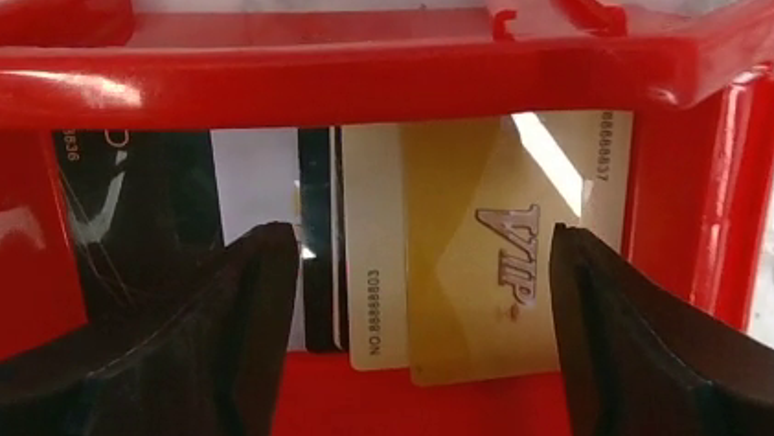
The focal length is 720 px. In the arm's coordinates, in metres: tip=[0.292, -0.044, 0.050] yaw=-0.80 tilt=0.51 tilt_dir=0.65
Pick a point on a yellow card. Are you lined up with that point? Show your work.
Yellow card: at (491, 184)
Going straight down, the gripper lands at: (419, 180)
Offset right in the image ≈ 0.019 m
Offset up in the image ≈ -0.002 m
Image right, in the arm's axes = (cos(yaw), sin(yaw)) = (cos(-0.80), sin(-0.80)) = (0.697, -0.717)
Image up, in the arm's axes = (-sin(yaw), cos(yaw)) = (0.717, 0.697)
Move = offset right · image right + offset up · image up = 0.019 · (0.697, -0.717) + (-0.002) · (0.717, 0.697) = (0.012, -0.015) m
Target = tip + move = (0.292, -0.044) + (0.012, -0.015) = (0.304, -0.059) m
Distance to move = √(0.012² + (-0.015)²) = 0.019 m
Lined up (within 0.02 m)? 0.019 < 0.02, so yes
